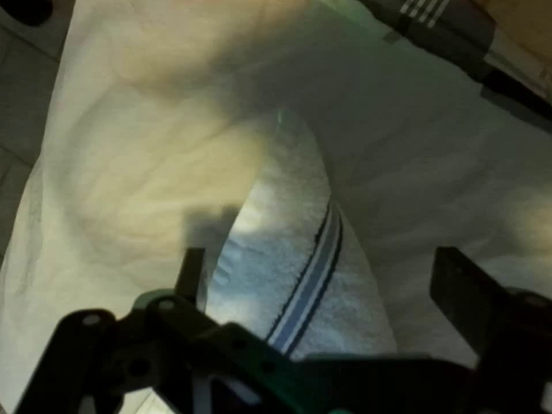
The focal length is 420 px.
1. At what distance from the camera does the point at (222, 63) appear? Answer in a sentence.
In camera coordinates, the point at (222, 63) has a depth of 22.3 cm.
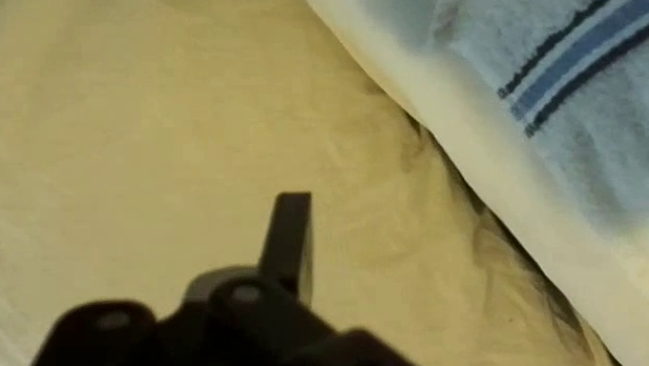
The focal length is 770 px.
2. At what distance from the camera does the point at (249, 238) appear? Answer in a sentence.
In camera coordinates, the point at (249, 238) has a depth of 34.6 cm.
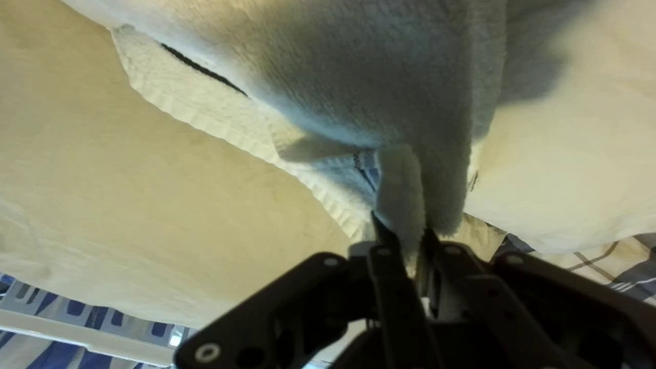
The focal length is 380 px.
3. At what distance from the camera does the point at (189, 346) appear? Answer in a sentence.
In camera coordinates, the point at (189, 346) has a depth of 8.5 cm.
